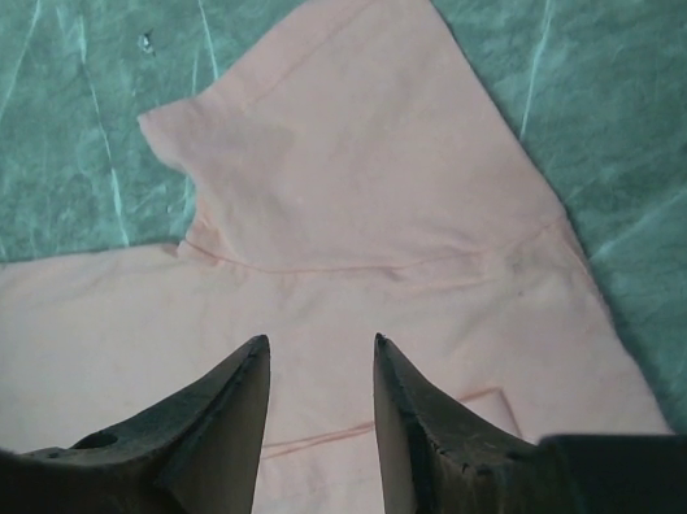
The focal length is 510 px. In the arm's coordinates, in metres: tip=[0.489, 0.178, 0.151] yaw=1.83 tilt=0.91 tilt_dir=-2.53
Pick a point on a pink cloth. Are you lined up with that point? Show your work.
Pink cloth: pixel (353, 171)
Spot straight below the gripper: (430, 311)
Offset right in the picture ≈ -0.043 m
Offset up in the picture ≈ 0.076 m
Picture right, in the arm's axes = (cos(yaw), sin(yaw)) = (cos(1.83), sin(1.83)) = (-0.256, 0.967)
Picture up, in the arm's axes = (-sin(yaw), cos(yaw)) = (-0.967, -0.256)
Move = offset right · picture right + offset up · picture up = -0.043 · (-0.256, 0.967) + 0.076 · (-0.967, -0.256) = (-0.062, -0.061) m
New position = tip + move = (0.489, 0.178) + (-0.062, -0.061) = (0.427, 0.117) m
Distance to move = √((-0.062)² + (-0.061)²) = 0.087 m
Lined up (within 0.02 m)? 0.087 ≥ 0.02, so no
